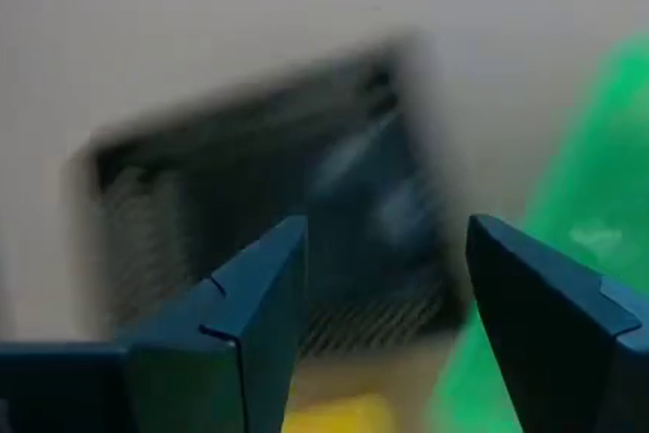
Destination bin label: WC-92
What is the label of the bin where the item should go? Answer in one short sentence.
The item should go in the bin labelled WC-92.

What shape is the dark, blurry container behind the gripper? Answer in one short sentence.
It is roughly rectangular.

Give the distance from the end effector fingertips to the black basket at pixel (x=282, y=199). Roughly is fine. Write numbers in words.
Sixteen centimetres.

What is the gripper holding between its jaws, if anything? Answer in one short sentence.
The gripper does not appear to be holding anything.

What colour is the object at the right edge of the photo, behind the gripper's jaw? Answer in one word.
Green

